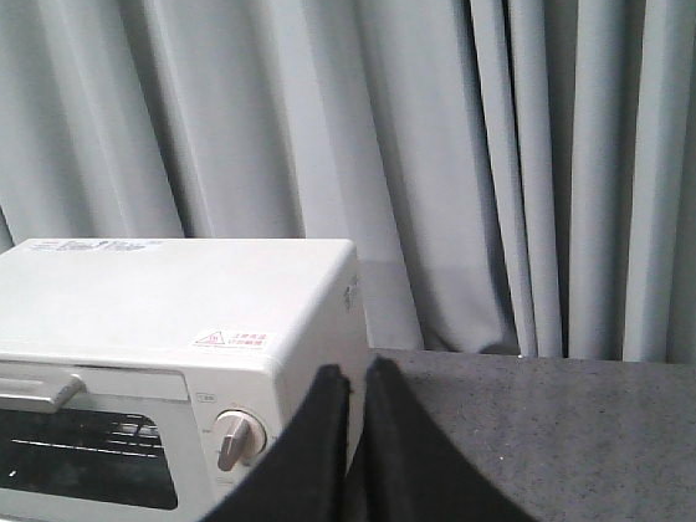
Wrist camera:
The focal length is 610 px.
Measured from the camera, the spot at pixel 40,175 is 789 millimeters away.
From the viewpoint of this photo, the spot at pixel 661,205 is 609 millimeters away.
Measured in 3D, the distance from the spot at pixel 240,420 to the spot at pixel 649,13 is 491 millimeters.
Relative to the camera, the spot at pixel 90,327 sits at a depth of 449 millimeters.
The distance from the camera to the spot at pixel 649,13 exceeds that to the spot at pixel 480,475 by 463 millimeters.
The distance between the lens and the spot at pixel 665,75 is 555 millimeters.
